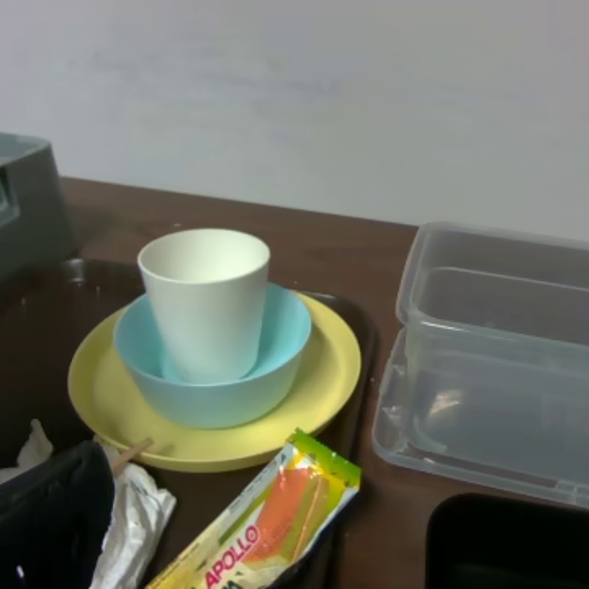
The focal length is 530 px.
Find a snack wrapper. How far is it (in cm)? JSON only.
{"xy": [262, 534], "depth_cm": 24.8}
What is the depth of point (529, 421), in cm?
28.6
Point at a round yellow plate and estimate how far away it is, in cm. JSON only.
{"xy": [193, 450], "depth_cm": 30.0}
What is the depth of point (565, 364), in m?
0.25
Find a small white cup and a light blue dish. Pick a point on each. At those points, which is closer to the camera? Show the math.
Small white cup: pixel (205, 264), depth ~ 34.5 cm
Light blue dish: pixel (229, 403), depth ~ 30.2 cm
Compare the depths: 30.2 < 34.5
Closer: light blue dish
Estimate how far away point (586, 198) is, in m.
0.56
